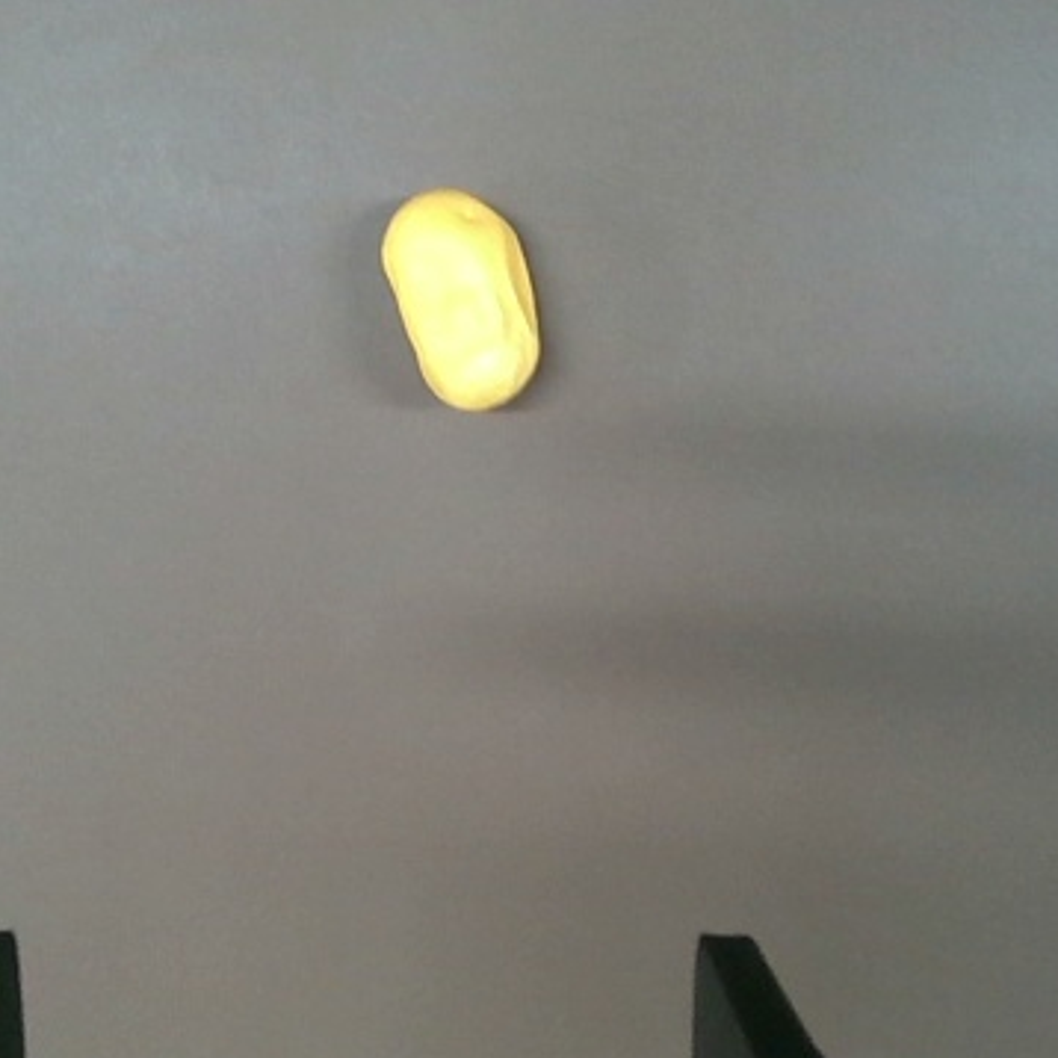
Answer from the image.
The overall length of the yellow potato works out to 3.4 inches.
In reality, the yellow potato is 2.1 inches wide.
